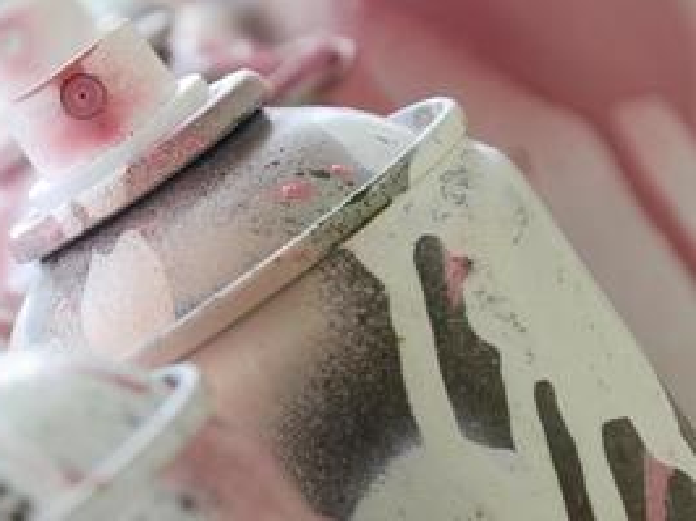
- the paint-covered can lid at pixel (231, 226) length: 6.2 centimetres.
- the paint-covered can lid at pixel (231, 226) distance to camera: 38.2 centimetres.
